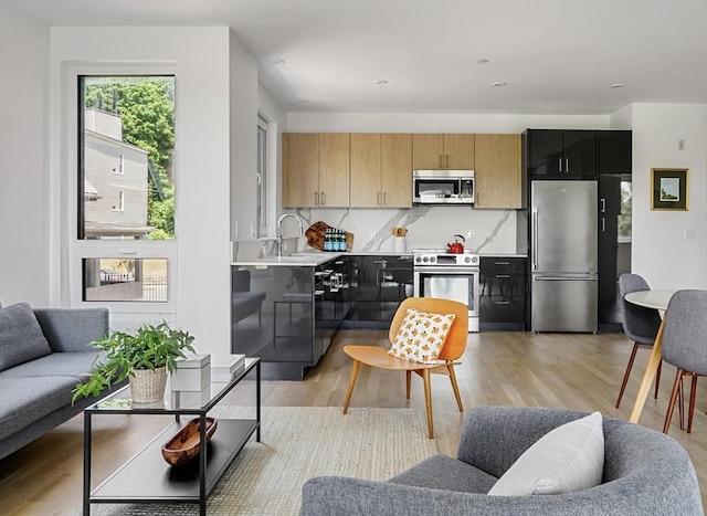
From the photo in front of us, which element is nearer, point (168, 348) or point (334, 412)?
point (168, 348)

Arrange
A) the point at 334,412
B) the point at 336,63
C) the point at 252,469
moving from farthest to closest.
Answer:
the point at 336,63 → the point at 334,412 → the point at 252,469

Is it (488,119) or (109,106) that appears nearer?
(109,106)

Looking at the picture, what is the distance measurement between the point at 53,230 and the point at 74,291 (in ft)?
1.58

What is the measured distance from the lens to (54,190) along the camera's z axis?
4238mm

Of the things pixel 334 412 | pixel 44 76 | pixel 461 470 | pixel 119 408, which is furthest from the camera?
pixel 44 76

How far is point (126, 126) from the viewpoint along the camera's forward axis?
14.4 feet

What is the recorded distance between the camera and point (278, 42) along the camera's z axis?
4.51m

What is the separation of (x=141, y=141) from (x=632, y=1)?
358 centimetres

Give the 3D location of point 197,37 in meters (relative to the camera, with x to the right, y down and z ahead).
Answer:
(-1.16, -1.63, 4.20)

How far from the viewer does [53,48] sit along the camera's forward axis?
422 centimetres

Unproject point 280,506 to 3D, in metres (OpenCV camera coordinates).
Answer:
(-0.29, 0.99, 2.27)

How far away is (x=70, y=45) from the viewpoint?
422cm

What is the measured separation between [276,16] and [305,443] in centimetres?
285

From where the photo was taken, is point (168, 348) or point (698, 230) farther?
point (698, 230)

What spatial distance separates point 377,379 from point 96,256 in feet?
7.70

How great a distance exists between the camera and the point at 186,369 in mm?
2326

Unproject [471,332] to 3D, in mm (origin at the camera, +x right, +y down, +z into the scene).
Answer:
(1372, 863, 6625)

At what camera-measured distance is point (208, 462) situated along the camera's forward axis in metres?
2.36

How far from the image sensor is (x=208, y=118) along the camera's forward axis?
421 cm

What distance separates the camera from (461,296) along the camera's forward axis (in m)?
6.66

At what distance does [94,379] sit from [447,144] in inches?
218

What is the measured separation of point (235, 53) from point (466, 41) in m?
1.80
